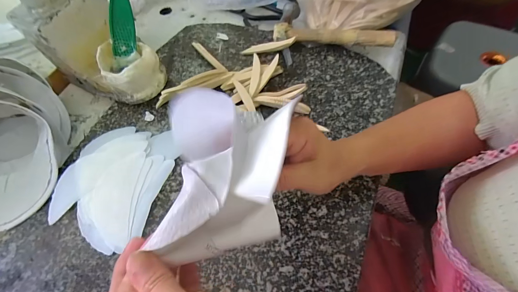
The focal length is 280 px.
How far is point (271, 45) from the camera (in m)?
0.42
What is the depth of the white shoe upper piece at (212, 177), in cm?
19.4
